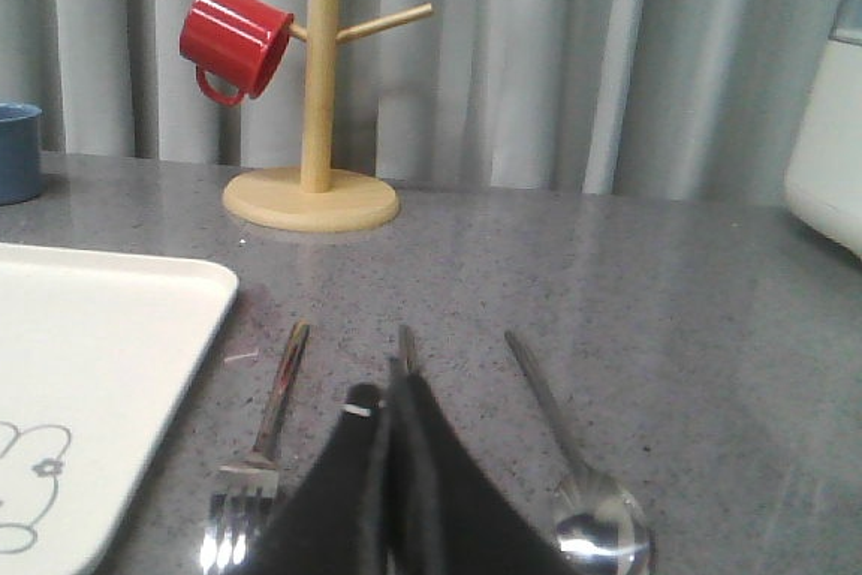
Self-check: in my camera frame, up or down to aim at the metal utensil @ x=603, y=536? Answer in JSON. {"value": "down"}
The metal utensil @ x=603, y=536 on the left side of the tool? Answer in JSON. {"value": false}
Estimate how much forward motion is left before the fingertips come level with the metal utensil @ x=603, y=536. (in centimetres) Answer in JSON. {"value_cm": 12.4}
